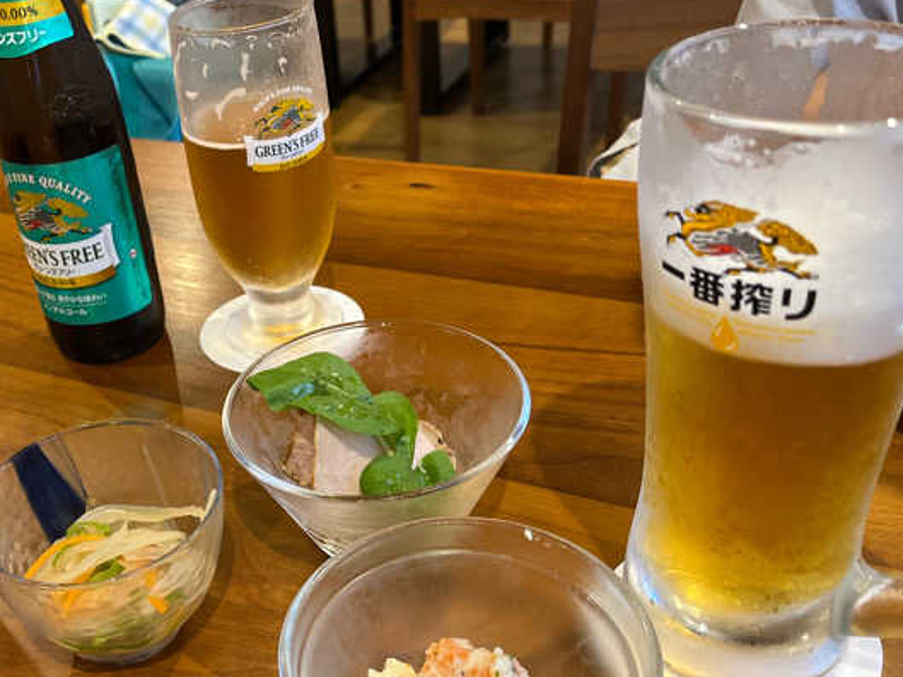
in the picture how much farther away the tall beer glass at (x=258, y=161) is than the glass bowl with vegetables at (x=376, y=423)
I need it in centimeters. A rough figure will do. Number only.

9

Please identify which of the glass bowl of salad at (x=487, y=611) and the spot at (x=852, y=185) is nearest the camera.

spot at (x=852, y=185)

Calculate the distance from the tall beer glass at (x=258, y=161) to the glass bowl with vegetables at (x=376, y=423). I need it in centimeters. A rough figure will do. Number only.

14

Quick check: how far is the glass bowl of salad at (x=487, y=611) from the spot at (x=852, y=185) (centimeters)? A rough figure will do. Number only.

17

Which is the far one, the spot at (x=830, y=502) or the spot at (x=21, y=127)?

spot at (x=21, y=127)

Tell me the distance from the viewpoint to the spot at (x=279, y=282). I need it in centimeters. A rough figure will do. Number only.

61

Judging from the image, how far is the spot at (x=21, y=127) from the spot at (x=279, y=282) (centimeters)? A rough figure will do. Number only.

12

